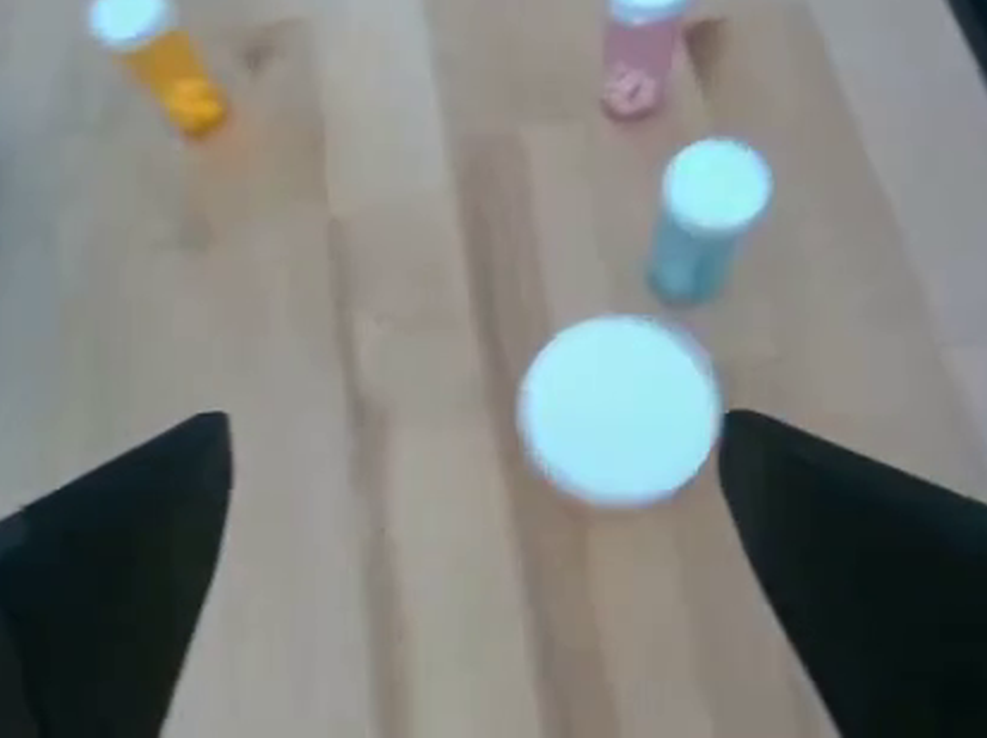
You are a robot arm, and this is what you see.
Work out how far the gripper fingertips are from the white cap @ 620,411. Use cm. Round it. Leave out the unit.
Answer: 8
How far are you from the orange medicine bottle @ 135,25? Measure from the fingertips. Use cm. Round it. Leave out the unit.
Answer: 21
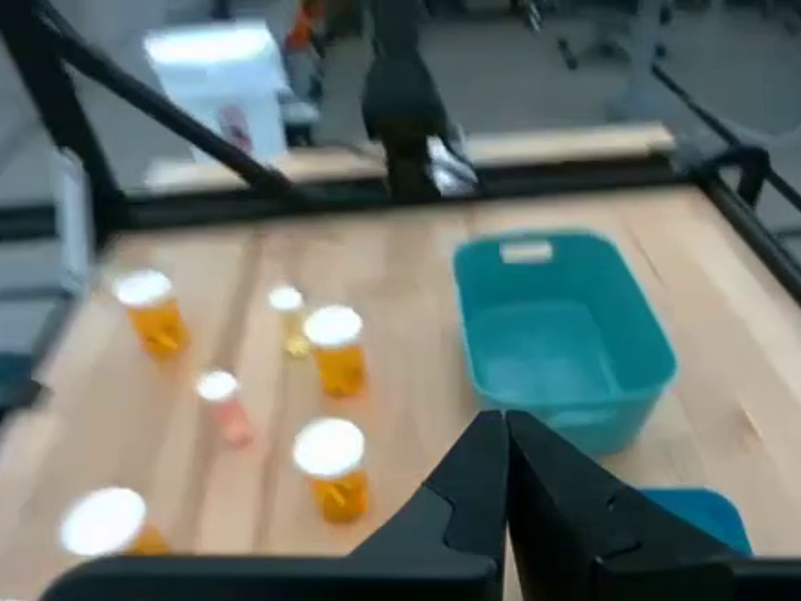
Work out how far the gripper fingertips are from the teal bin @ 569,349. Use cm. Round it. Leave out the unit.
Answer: 43
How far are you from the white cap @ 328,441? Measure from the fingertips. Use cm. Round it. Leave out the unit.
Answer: 29
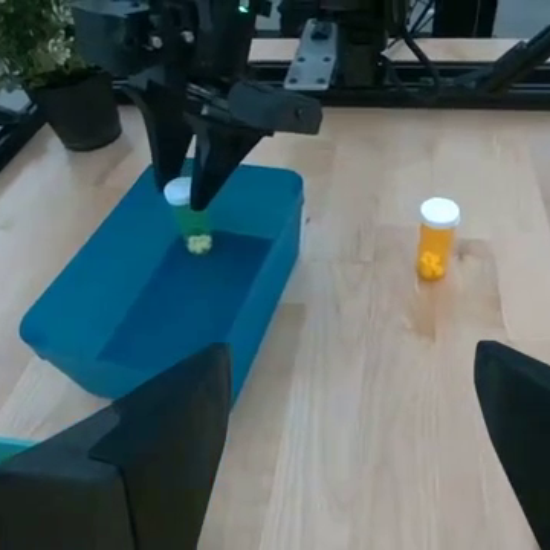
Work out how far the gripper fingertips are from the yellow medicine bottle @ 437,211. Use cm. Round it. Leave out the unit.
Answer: 25
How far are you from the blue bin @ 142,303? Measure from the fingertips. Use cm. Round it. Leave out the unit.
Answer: 30
